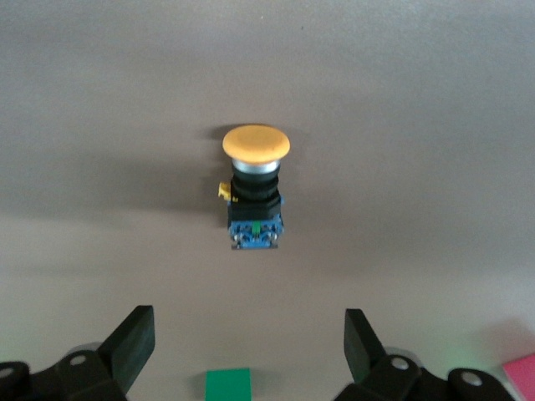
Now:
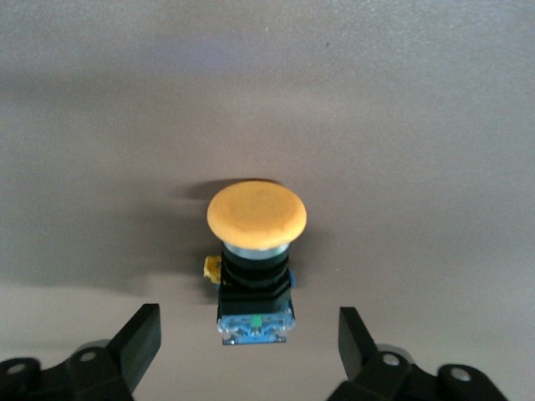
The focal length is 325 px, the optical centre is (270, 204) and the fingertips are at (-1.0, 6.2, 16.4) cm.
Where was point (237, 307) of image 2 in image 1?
[243, 215]
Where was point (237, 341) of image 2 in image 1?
[242, 245]
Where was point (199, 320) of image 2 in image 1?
[212, 242]
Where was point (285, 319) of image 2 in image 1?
[277, 227]
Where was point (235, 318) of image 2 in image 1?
[241, 225]
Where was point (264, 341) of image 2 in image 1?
[262, 246]
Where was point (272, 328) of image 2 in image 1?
[267, 235]
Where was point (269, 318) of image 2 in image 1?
[265, 226]
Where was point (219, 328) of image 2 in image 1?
[229, 234]
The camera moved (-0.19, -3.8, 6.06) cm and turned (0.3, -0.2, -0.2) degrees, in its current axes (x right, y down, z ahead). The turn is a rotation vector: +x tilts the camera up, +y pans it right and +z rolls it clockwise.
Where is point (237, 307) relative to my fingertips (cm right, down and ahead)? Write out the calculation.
Same point in image 1: (243, 215)
Lens distortion: small
With the camera's turn undone = (243, 215) rotated by (-0.3, 0.2, 0.2) degrees = (244, 217)
Shift in y = 217 - 307 = -90 px
Pixels from centre = 217 - 204 = 13 px
Depth = (focal length * move down - pixels from centre * move ahead) / shift = (325 * (-3.8) - 13 * 6.06) / (-90) = (-1235 - 78.78) / (-90) = -1313.78 / (-90) = 14.6 cm
Right of the camera = (x - centre x) * depth / focal length = (237 - 270) * 14.6 / 325 = -1.5 cm
Down from the camera = (y - centre y) * depth / focal length = (307 - 204) * 14.6 / 325 = 4.6 cm
Offset = (right, down, depth) - fingertips = (-1.5, 4.6, 14.6) - (-1.0, 6.2, 16.4) = (-0.5, -1.6, -1.8) cm
Between the fingers? maybe
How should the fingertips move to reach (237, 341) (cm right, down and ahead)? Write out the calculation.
Same point in image 1: (242, 245)
Lens distortion: small
With the camera's turn undone = (242, 245) rotated by (-0.3, 0.2, 0.2) degrees = (243, 247)
Shift in y = 247 - 341 = -94 px
Pixels from centre = 247 - 204 = 43 px
Depth = (focal length * move down - pixels from centre * move ahead) / shift = (325 * (-3.8) - 43 * 6.06) / (-94) = (-1235 - 260.58) / (-94) = -1495.58 / (-94) = 15.9 cm
Right of the camera = (x - centre x) * depth / focal length = (237 - 270) * 15.9 / 325 = -1.6 cm
Down from the camera = (y - centre y) * depth / focal length = (341 - 204) * 15.9 / 325 = 6.7 cm
Offset = (right, down, depth) - fingertips = (-1.6, 6.7, 15.9) - (-1.0, 6.2, 16.4) = (-0.6, 0.5, -0.5) cm
Between the fingers? yes
